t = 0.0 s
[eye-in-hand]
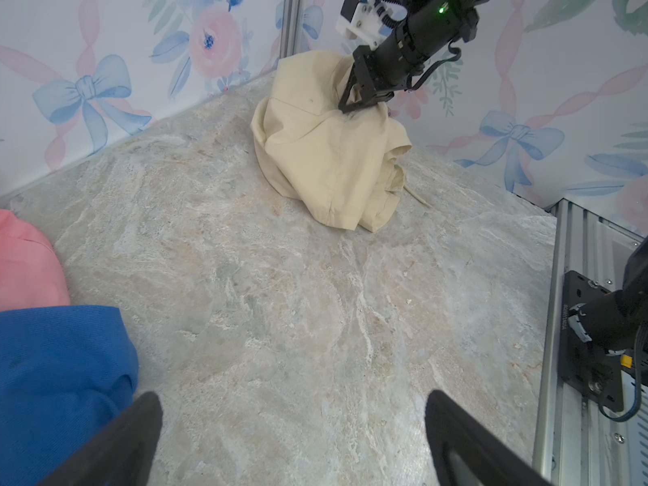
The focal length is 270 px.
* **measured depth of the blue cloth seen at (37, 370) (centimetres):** 20
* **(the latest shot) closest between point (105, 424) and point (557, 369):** point (105, 424)
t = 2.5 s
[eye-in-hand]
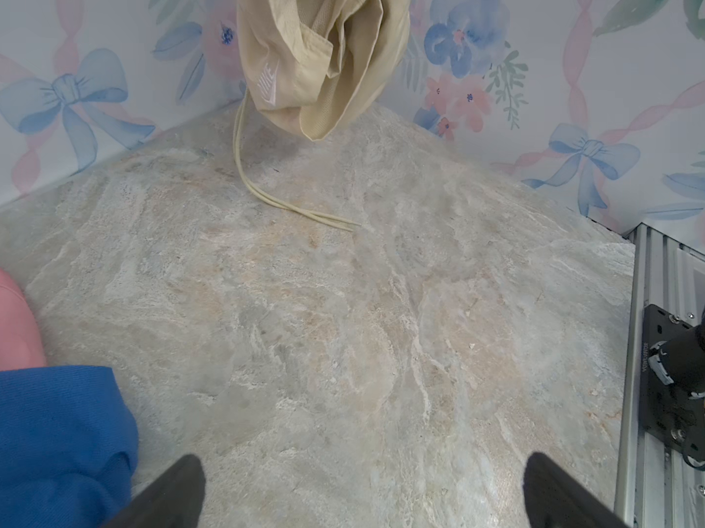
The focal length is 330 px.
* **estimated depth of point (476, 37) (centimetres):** 60
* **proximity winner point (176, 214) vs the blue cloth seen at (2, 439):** blue cloth seen at (2, 439)
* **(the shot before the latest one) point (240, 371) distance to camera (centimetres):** 29
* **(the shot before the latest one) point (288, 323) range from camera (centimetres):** 34
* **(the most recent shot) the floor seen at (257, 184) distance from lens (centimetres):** 49
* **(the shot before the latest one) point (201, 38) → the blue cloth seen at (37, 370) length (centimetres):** 57
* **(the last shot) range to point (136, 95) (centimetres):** 49
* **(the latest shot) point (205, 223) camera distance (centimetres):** 43
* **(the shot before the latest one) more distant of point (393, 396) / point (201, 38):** point (201, 38)
